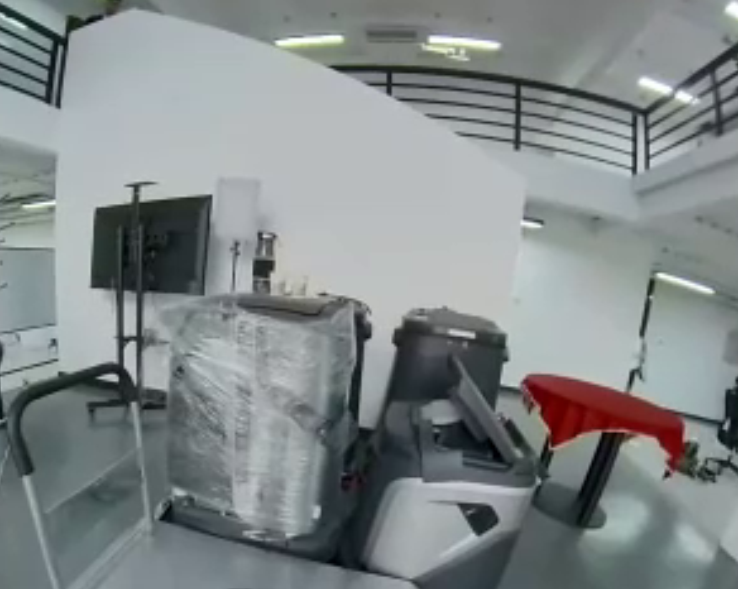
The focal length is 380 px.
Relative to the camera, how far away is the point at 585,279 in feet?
17.102

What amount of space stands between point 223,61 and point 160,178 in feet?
3.450

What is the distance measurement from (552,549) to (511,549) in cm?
89.3

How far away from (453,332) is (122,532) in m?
1.692

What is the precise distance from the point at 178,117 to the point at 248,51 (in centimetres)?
75.0

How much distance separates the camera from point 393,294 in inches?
107.34

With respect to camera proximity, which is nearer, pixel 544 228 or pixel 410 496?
pixel 410 496

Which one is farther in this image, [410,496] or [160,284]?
[160,284]

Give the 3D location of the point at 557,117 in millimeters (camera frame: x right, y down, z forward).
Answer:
(2087, -1967, 4280)

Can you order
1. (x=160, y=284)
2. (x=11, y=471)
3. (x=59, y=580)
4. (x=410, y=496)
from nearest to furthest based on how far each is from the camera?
(x=59, y=580)
(x=410, y=496)
(x=11, y=471)
(x=160, y=284)

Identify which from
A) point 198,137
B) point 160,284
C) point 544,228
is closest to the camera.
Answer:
point 160,284

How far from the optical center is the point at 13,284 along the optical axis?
2690 millimetres

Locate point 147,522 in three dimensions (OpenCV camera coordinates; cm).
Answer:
(-76.2, 79.1, 102.1)

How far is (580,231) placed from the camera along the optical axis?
17.169 feet

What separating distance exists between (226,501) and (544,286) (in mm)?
5010

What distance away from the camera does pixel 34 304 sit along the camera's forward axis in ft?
9.539

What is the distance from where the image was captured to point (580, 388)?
2343 millimetres

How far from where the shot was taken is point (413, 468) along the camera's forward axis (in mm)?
1140

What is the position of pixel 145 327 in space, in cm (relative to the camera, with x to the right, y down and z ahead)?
(-171.7, 18.6, 263.4)

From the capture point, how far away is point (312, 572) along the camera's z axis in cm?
104.8

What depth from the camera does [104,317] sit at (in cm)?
289.0

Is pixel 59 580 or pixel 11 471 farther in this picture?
pixel 11 471

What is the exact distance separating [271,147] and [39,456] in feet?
8.721
